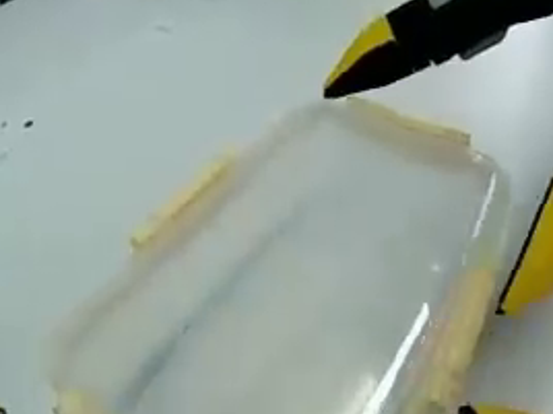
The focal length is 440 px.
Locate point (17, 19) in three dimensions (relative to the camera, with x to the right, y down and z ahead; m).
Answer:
(-0.463, -0.342, 0.637)

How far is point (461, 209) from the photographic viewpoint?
0.827 feet

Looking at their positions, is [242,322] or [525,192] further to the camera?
[525,192]

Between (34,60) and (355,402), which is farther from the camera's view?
(34,60)

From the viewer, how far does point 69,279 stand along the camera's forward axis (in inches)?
9.00

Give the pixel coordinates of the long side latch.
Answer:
(461, 326)

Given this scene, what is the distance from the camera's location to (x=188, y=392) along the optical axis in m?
0.18

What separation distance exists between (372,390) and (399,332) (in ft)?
0.11

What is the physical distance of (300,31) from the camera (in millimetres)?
445

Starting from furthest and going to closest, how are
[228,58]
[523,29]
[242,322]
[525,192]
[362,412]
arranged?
[523,29]
[228,58]
[525,192]
[242,322]
[362,412]

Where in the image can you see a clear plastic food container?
(294,326)

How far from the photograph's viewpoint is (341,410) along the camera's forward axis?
0.17 meters

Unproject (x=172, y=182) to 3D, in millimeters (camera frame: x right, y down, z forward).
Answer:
(-68, -16, 282)

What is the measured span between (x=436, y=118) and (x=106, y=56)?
0.35m

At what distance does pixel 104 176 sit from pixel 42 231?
2.39 inches

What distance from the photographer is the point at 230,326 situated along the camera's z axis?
20.5cm

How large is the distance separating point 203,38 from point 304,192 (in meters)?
0.27

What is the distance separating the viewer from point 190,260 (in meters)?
0.23

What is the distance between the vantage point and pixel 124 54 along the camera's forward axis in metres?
0.44
